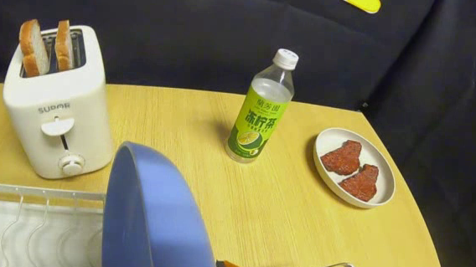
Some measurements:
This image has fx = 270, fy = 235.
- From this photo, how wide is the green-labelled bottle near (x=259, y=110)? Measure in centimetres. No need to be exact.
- approx. 6cm
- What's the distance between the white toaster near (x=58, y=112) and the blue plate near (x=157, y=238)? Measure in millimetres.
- approx. 216mm
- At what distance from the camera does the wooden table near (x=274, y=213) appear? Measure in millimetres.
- approx. 381mm
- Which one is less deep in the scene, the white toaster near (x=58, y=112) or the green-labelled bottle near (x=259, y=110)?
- the white toaster
